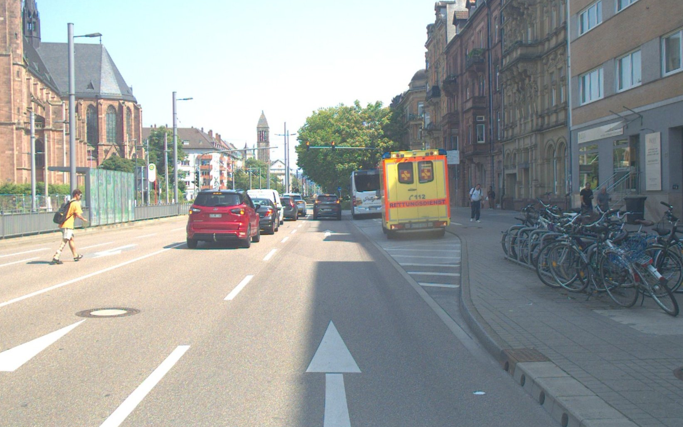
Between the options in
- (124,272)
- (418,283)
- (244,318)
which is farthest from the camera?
(124,272)

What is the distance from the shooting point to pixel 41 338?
729cm

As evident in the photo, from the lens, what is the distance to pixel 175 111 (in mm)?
49860

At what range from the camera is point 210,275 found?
12864 millimetres

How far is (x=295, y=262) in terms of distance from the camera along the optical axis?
15428 millimetres

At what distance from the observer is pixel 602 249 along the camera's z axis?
881 cm

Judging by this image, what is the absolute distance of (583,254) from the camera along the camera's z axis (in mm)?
9247

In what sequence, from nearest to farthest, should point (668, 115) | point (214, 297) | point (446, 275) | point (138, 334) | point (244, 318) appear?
point (138, 334)
point (244, 318)
point (214, 297)
point (446, 275)
point (668, 115)

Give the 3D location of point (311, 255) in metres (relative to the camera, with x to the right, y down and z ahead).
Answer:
(-0.76, 1.00, 17.04)

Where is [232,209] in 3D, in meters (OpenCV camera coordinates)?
(-3.02, -0.12, 18.60)

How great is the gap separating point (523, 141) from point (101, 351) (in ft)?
132

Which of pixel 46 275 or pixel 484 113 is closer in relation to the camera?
pixel 46 275

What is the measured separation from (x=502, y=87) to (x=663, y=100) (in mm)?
23331

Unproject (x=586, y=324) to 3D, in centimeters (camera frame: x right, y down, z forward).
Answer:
(266, 114, 730)

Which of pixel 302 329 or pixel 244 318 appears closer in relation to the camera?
pixel 302 329

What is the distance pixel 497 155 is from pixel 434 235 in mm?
30643

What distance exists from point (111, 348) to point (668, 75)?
25.1m

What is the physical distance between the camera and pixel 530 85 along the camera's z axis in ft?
139

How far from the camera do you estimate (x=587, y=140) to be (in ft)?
112

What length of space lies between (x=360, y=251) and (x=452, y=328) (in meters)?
9.98

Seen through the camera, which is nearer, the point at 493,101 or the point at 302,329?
the point at 302,329

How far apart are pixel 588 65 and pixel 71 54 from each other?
2476 centimetres

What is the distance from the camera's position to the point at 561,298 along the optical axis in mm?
8981
